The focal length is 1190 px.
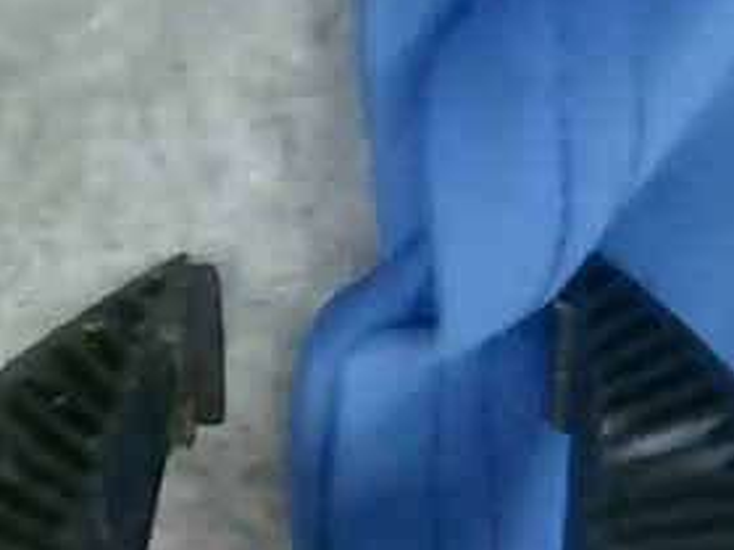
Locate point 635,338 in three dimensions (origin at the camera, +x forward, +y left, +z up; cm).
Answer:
(11.0, -2.4, -0.5)

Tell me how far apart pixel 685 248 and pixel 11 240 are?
6.6cm

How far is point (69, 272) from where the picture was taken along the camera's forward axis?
119 mm

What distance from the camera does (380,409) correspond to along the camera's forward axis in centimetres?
11.9

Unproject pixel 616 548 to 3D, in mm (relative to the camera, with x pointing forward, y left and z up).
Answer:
(91, -18, -19)

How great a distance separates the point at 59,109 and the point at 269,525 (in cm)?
5.6

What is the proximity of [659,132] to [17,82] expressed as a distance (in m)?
0.058

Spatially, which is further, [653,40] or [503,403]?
[503,403]

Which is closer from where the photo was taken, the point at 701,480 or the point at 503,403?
the point at 701,480

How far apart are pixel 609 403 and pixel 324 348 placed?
2.9 cm

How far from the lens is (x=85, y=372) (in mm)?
108

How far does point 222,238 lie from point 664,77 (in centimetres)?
4.5

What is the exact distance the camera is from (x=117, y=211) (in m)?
0.116

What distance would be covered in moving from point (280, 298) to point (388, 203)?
0.056 feet

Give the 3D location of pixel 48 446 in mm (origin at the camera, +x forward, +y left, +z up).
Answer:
(100, 26, -14)

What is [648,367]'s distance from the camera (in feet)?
0.351

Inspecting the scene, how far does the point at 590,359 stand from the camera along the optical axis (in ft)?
0.357

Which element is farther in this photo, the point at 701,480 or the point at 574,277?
the point at 574,277

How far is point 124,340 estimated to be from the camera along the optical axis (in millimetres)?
111

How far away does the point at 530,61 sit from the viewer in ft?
0.336

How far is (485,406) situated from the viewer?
121mm
